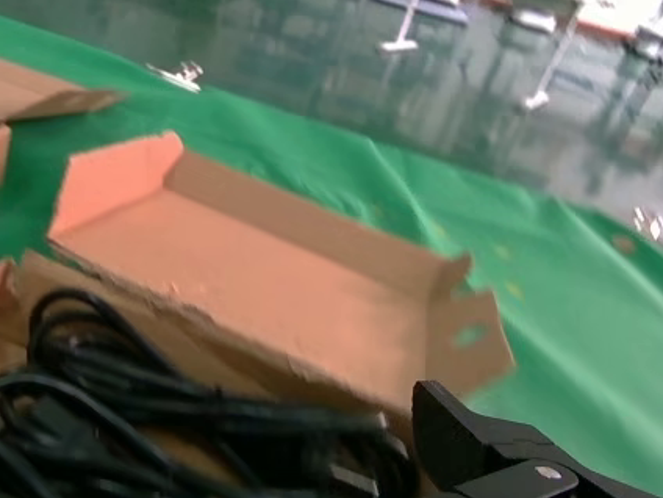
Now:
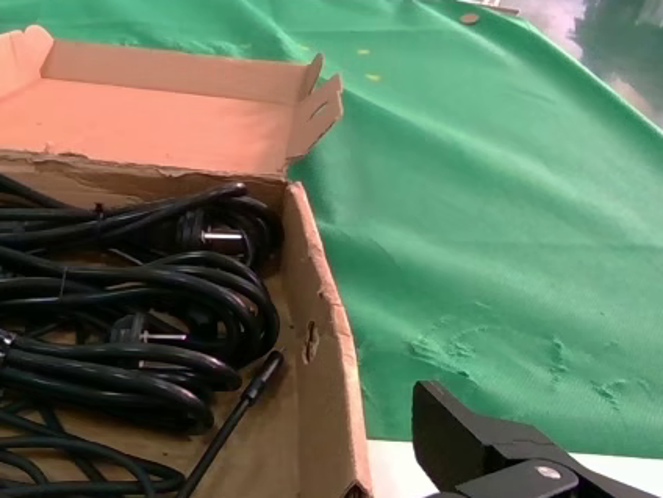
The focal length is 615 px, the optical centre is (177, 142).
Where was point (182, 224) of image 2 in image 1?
[310, 447]
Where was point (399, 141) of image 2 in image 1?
[542, 385]
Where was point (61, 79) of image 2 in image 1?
[183, 194]
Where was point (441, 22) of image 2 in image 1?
[591, 241]
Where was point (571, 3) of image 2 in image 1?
out of view
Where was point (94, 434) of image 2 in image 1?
out of view
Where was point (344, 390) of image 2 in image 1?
out of view
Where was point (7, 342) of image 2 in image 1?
out of view
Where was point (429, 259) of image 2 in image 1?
out of view
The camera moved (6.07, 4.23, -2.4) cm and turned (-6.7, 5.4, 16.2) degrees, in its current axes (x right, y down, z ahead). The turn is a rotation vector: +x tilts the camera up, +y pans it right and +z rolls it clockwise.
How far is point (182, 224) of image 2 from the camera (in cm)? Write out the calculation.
Match in image 1: (310, 447)
Lens distortion: small
Without the rotation = (310, 447) rotated by (6.7, -5.4, -16.2) degrees = (311, 320)
Disparity in x = 311 − 182 = 129 px
Pixels from centre = 311 − 177 = 134 px
Depth = (focal length × move right − pixels from centre × move ahead) ÷ disparity = (615 × 6.07 − 134 × (-2.4)) ÷ 129 = (3733.05 − (-321.6)) ÷ 129 = 4054.65 ÷ 129 = 31.4 cm
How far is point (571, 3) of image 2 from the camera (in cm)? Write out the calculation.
Match in image 1: out of view, so can't triangulate
Depth by eye ≈ 235.1 cm
